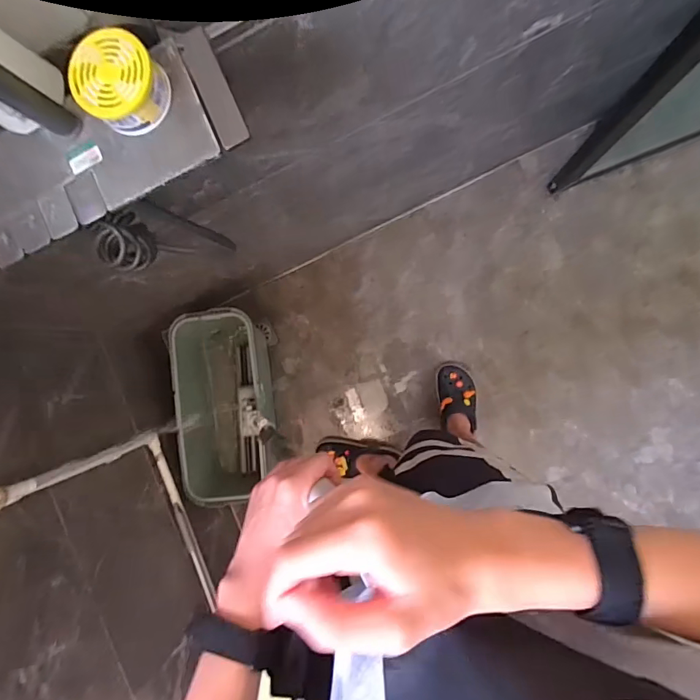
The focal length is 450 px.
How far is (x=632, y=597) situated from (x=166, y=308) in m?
1.208

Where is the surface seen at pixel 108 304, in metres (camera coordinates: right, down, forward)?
(-0.574, -0.107, 1.057)

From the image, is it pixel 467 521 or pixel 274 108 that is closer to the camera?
pixel 467 521

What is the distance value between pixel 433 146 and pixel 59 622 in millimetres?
1243

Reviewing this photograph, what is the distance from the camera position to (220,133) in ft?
1.236

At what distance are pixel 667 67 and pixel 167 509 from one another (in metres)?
1.369

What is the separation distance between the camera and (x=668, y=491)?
4.189 feet

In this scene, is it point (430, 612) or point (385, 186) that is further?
point (385, 186)

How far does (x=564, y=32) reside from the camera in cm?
77.7

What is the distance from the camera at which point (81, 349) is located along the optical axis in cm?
101.2

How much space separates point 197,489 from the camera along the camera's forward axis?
49.40 inches

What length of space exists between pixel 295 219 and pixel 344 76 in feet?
1.525

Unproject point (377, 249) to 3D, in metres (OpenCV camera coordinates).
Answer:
(0.086, -0.308, 1.367)

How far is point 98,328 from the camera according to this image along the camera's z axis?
105.2 cm

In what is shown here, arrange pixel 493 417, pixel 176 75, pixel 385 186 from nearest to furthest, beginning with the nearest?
pixel 176 75 < pixel 385 186 < pixel 493 417

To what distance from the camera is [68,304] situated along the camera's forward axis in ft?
3.137

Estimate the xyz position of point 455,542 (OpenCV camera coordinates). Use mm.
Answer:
(56, 102, 236)

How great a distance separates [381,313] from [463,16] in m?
0.858

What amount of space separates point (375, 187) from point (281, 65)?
58.0 cm

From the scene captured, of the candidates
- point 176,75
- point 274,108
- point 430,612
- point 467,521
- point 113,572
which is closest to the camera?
point 430,612

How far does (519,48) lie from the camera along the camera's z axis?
2.410 feet

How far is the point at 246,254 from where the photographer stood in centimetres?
116.3
